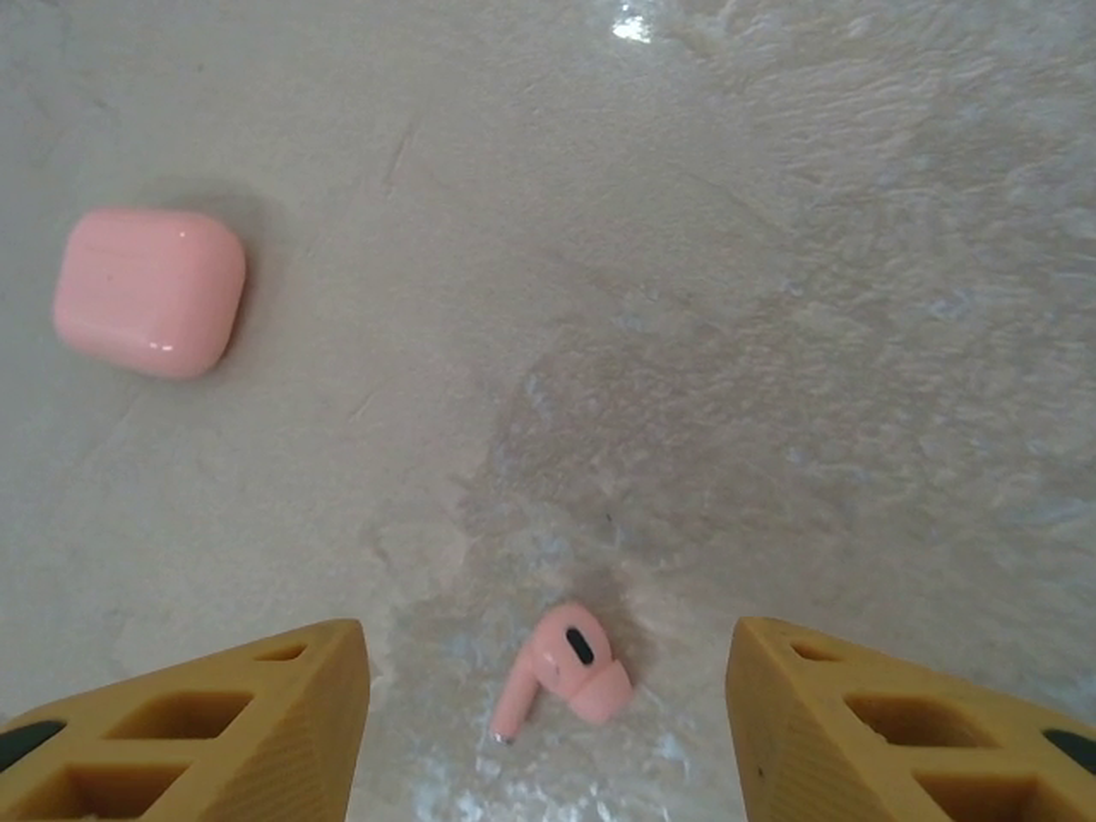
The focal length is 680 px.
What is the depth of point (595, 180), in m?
0.15
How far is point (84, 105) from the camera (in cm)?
23.2
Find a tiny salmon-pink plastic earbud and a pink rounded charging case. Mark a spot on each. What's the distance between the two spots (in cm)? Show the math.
Tiny salmon-pink plastic earbud: pixel (565, 658), depth ~ 12.3 cm
Pink rounded charging case: pixel (149, 286), depth ~ 17.4 cm
Difference in the image plane ~ 13.1 cm
Depth difference = 17.4 - 12.3 = 5.1 cm
Distance = sqrt(difference in the image plane**2 + depth difference**2) = sqrt(13.1**2 + 5.1**2) = 14.1 cm
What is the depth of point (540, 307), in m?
0.15
